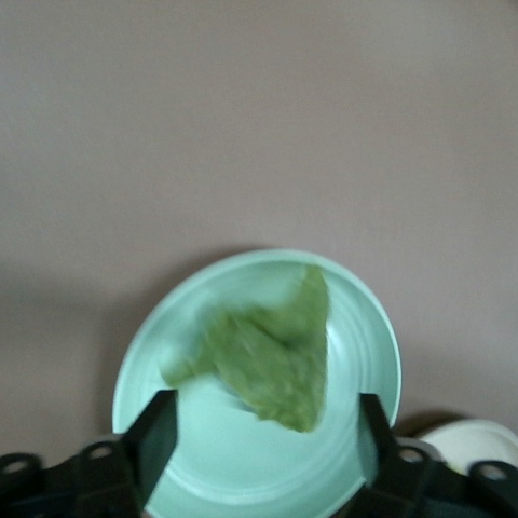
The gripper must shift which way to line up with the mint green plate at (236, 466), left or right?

Left

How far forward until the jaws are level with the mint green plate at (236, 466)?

~113 mm

